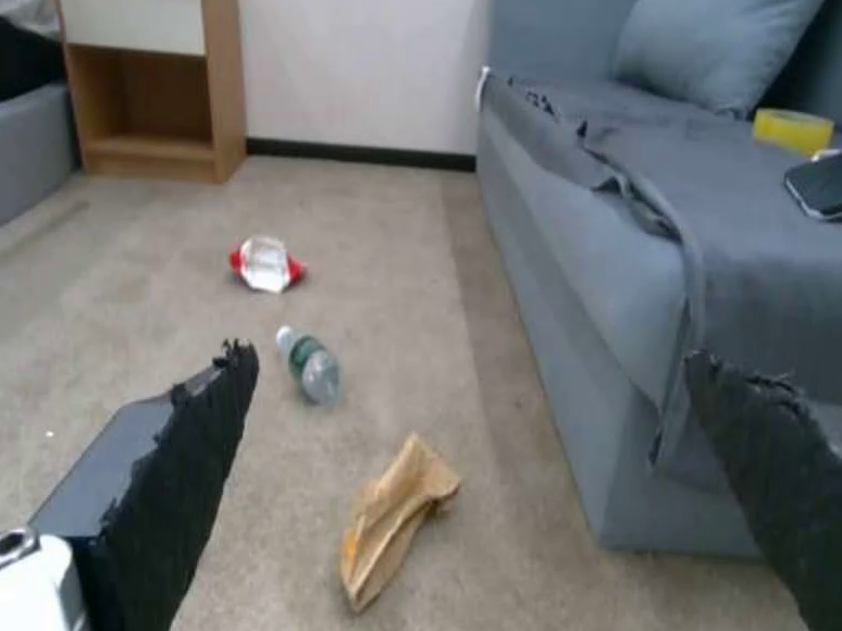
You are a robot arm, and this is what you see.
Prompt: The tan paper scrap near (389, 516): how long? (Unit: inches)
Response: 7 inches.

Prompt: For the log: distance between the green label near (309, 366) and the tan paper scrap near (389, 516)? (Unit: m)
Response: The distance is about 0.27 metres.

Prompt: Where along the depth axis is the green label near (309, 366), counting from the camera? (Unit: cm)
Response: Approximately 80 centimetres.

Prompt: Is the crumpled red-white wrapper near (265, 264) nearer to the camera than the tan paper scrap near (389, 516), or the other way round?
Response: The tan paper scrap is nearer the lens.

